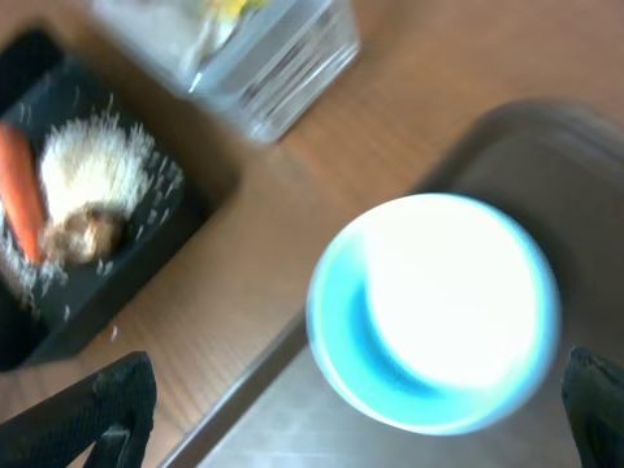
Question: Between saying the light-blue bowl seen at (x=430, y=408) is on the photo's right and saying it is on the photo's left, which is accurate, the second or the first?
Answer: The first.

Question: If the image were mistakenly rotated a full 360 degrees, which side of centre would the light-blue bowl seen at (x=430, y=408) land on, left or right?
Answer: Right.

